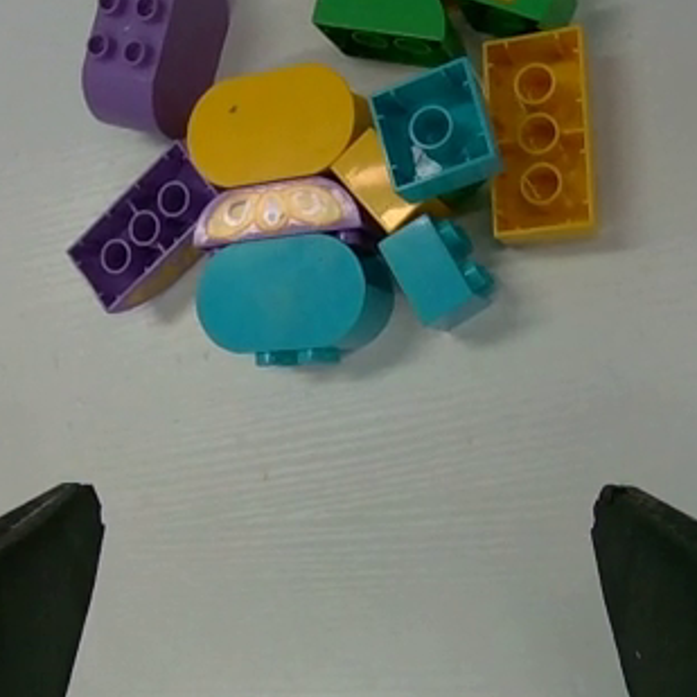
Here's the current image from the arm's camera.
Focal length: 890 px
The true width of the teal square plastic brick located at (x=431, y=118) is 0.032 meters.
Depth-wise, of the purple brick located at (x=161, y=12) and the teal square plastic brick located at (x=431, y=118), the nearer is the teal square plastic brick.
